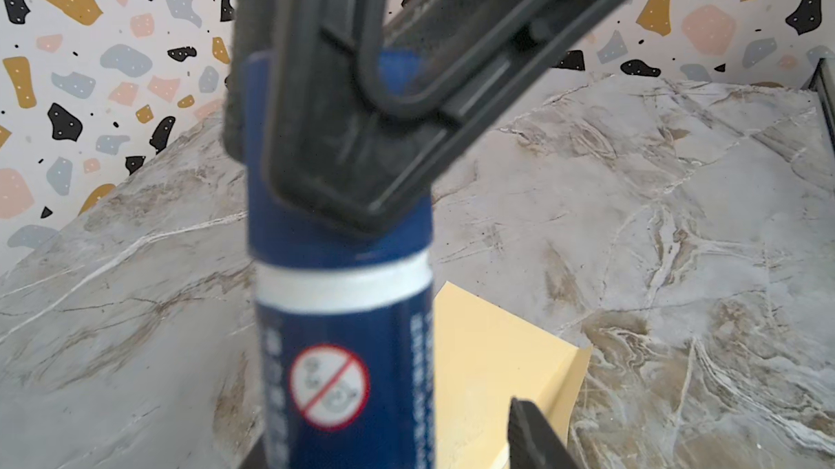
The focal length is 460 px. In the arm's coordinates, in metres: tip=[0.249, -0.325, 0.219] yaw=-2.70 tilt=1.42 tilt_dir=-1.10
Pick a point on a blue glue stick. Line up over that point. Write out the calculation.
Blue glue stick: at (343, 377)
Where the gripper would land: (407, 438)
Gap right in the picture ~ 0.000 m
Gap up in the picture ~ -0.014 m (measured parallel to the ground, though from here the point appears above the landing spot)
Picture right, in the arm's axes = (cos(yaw), sin(yaw)) = (cos(-2.70), sin(-2.70)) = (-0.904, -0.427)
Picture up, in the arm's axes = (-sin(yaw), cos(yaw)) = (0.427, -0.904)
Move = gap right * picture right + gap up * picture up = 0.000 * (-0.904, -0.427) + (-0.014) * (0.427, -0.904) = (-0.006, 0.013) m
New position = tip + move = (0.249, -0.325) + (-0.006, 0.013) = (0.243, -0.312) m
Length of the move = sqrt((-0.006)**2 + 0.013**2) = 0.014 m
Lined up to begin with (within 0.02 m)? 0.014 < 0.02, so yes
